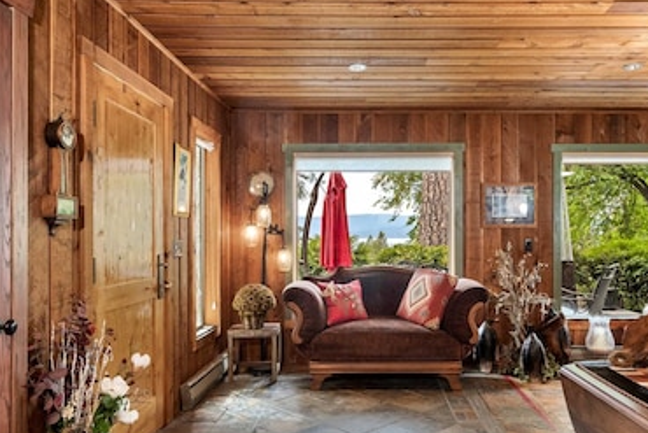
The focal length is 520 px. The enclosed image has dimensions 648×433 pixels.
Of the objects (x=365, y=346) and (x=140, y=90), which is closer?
(x=140, y=90)

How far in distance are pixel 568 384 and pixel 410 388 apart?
2.36 metres

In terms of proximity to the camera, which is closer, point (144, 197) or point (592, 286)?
point (144, 197)

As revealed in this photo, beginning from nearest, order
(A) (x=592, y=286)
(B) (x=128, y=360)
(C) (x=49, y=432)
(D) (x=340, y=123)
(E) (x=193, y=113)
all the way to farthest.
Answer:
(C) (x=49, y=432) < (B) (x=128, y=360) < (E) (x=193, y=113) < (D) (x=340, y=123) < (A) (x=592, y=286)

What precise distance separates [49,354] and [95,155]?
933 millimetres

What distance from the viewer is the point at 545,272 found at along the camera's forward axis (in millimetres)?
4654

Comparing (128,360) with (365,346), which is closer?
(128,360)

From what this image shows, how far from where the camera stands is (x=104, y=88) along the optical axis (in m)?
2.66

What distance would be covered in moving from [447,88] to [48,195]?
3.01 m

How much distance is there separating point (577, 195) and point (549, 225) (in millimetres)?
2712

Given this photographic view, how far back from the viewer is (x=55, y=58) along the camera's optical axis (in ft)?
7.31

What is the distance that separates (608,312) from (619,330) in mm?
926

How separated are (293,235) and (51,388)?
3.01 m

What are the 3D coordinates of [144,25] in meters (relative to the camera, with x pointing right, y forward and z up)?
(-1.00, 3.09, 1.08)

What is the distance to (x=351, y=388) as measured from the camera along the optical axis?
13.1 feet

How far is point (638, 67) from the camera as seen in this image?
11.4 feet

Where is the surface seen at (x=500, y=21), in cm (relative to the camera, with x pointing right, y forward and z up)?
(98, 281, 106)

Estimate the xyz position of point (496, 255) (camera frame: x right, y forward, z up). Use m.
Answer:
(1.62, 4.67, -0.36)

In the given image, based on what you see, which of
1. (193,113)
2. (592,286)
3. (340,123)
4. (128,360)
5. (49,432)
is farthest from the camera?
(592,286)

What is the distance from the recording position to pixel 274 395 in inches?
153

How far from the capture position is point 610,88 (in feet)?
13.2

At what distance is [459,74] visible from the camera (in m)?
3.75

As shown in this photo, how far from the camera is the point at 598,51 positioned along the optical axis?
127 inches
